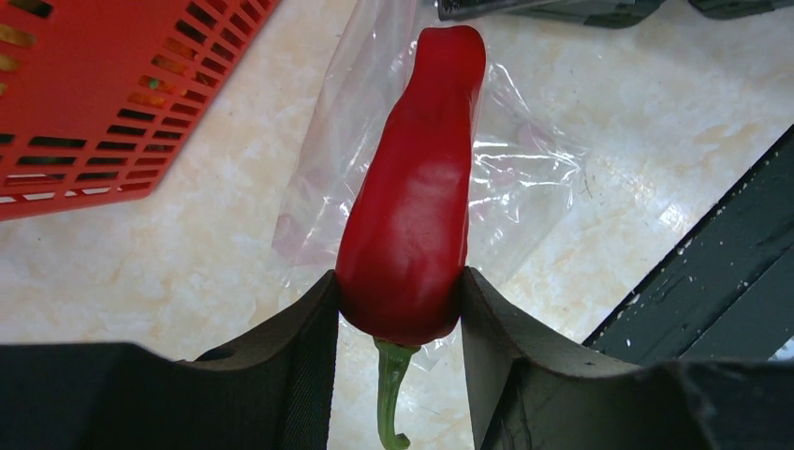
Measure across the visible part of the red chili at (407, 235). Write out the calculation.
Real span ≈ 4.1 cm
Edge pixels: (346, 228), (467, 242)
Span in the image = √((467 - 346)² + (242 - 228)²) = 122 px
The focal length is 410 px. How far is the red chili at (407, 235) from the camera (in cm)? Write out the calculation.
Distance from the camera = focal length × real span / span in the image = 410 × 4.1 / 122 = 13.8 cm
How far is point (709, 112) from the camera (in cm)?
34.7
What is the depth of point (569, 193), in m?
0.365
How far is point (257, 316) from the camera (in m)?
0.406
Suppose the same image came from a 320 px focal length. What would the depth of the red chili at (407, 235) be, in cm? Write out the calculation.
Distance from the camera = focal length × real span / span in the image = 320 × 4.1 / 122 = 10.8 cm
